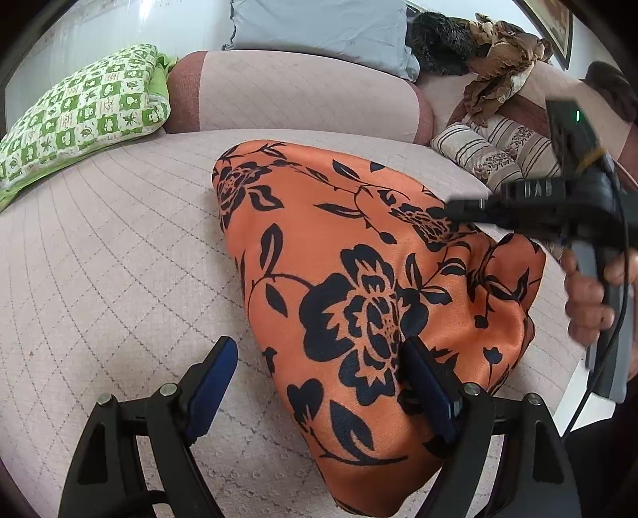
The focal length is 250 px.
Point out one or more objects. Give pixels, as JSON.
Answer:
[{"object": "grey-blue pillow", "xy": [319, 31]}, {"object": "crumpled brown cloth", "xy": [498, 83]}, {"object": "pale pink quilted bed cover", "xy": [104, 271]}, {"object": "green-and-white checked pillow", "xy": [83, 119]}]

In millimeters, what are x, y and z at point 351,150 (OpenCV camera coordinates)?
(66, -239, 432)

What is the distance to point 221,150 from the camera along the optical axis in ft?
1.13

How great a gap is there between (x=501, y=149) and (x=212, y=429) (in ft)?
2.86

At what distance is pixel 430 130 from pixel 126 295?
2.859 feet

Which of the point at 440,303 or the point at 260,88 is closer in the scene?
the point at 440,303

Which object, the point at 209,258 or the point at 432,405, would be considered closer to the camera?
the point at 432,405

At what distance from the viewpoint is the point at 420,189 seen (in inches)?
8.92

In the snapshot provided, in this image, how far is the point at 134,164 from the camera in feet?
0.93

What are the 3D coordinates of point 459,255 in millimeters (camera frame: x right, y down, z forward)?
(102, -13, 155)

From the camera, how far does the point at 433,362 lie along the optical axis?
0.286 feet

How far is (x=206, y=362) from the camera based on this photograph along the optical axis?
8.9 cm

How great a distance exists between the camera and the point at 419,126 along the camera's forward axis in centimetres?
61.9

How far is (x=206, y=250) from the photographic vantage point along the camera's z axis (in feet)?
0.64

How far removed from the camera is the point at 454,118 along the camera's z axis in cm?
61.9

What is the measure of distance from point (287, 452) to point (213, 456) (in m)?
0.04

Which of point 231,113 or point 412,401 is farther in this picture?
point 231,113

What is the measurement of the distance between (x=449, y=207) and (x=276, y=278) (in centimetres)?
15.8
